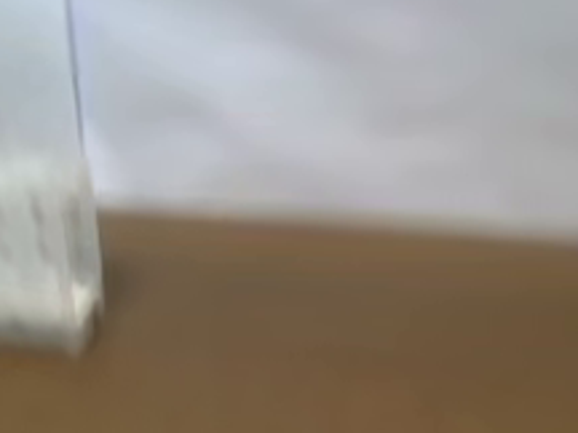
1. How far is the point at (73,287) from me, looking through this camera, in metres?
0.479
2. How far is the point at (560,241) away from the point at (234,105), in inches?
9.5
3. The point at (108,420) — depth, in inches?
15.8
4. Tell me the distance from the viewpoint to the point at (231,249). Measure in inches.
21.8
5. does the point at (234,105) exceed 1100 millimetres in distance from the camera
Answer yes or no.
No
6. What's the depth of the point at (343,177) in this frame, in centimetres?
63.4
